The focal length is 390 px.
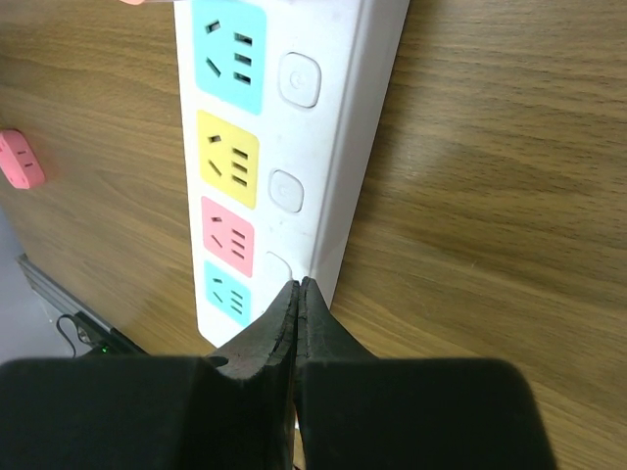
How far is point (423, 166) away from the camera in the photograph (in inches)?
5.59

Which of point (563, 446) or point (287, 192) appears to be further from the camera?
point (563, 446)

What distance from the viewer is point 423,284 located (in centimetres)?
16.8

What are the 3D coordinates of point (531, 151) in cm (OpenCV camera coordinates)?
(6.7, -2.7, 11.9)

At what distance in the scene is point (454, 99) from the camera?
12.5 centimetres

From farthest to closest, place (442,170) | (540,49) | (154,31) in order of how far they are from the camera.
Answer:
(154,31) > (442,170) > (540,49)

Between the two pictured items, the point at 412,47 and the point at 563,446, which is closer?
the point at 412,47

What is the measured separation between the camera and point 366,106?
12.5 cm

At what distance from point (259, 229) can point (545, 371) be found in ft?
0.423

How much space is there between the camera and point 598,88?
10.2 cm

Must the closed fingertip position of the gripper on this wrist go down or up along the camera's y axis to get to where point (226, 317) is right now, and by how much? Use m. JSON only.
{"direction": "down", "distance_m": 0.026}

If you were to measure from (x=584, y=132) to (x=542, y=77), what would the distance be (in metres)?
0.020

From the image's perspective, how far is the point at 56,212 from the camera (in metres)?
0.418

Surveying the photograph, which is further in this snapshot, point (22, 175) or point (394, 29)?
point (22, 175)

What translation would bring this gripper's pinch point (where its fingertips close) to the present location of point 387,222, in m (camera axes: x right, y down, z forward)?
(0.035, -0.026, 0.014)

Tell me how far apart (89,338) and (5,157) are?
29.9cm

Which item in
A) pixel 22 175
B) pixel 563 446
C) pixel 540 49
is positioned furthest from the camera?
pixel 22 175

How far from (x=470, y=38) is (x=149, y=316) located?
38.3 centimetres

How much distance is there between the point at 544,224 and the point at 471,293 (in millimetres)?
41

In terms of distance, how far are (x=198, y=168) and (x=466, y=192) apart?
112 mm

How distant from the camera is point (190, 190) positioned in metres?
0.183

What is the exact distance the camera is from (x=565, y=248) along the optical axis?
12.6 centimetres

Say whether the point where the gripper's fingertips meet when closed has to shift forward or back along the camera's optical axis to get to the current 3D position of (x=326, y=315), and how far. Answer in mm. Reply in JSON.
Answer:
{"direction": "back", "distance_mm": 46}

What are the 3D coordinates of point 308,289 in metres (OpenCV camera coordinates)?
(-0.002, 0.017, 0.128)

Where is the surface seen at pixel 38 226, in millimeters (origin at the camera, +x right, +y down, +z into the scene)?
(-349, -14, 482)

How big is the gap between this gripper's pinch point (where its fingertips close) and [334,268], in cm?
3.2

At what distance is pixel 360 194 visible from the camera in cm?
16.5
